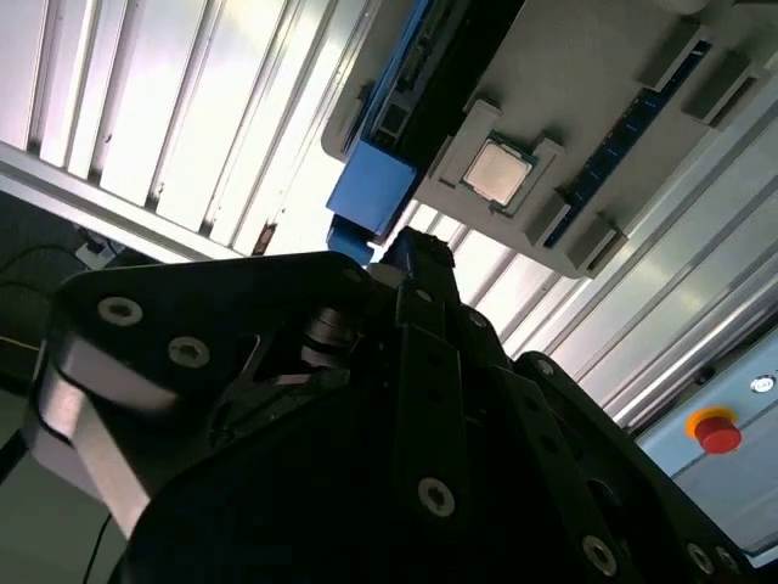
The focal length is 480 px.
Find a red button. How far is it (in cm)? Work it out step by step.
Pixel: (717, 434)
Edge pixels: (708, 418), (728, 451)
Size in pixels = √((728 - 708)² + (451 - 418)²) = 39 px
Physical size ≈ 2.9 cm
Distance = focal length × physical size / size in pixels = 480 × 2.9 / 39 = 35.7 cm
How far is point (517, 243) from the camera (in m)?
0.334
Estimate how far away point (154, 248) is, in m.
0.353
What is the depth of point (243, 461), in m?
0.065
